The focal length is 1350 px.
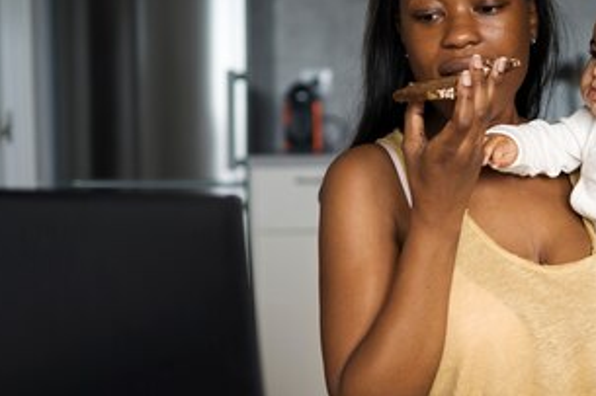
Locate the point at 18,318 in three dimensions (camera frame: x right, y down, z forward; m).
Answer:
(-0.18, 0.08, 0.91)

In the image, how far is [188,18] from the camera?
4892mm

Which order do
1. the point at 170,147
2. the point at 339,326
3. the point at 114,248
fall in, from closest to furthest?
the point at 114,248, the point at 339,326, the point at 170,147

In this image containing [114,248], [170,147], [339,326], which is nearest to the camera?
[114,248]

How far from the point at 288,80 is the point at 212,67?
89 centimetres

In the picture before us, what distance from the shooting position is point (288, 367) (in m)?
4.83

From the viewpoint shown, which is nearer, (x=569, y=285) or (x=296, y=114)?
(x=569, y=285)

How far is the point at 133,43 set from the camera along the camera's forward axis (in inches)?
193

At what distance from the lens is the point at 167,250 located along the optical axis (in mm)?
819

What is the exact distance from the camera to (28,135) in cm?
495

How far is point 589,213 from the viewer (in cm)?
178

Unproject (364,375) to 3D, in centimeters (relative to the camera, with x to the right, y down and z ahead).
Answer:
(8, 20, 153)

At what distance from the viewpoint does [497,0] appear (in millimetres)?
1720

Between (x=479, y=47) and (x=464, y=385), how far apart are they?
428 mm

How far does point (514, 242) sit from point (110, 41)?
11.1 ft

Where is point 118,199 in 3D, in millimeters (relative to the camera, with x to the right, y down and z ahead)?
(-111, 1, 847)

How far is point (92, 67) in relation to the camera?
195 inches

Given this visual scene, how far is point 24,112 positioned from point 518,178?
3386 millimetres

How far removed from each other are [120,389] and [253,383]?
11cm

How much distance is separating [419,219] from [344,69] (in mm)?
4234

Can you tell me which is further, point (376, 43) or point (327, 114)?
point (327, 114)

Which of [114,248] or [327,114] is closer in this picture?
[114,248]

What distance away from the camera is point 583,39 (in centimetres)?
564
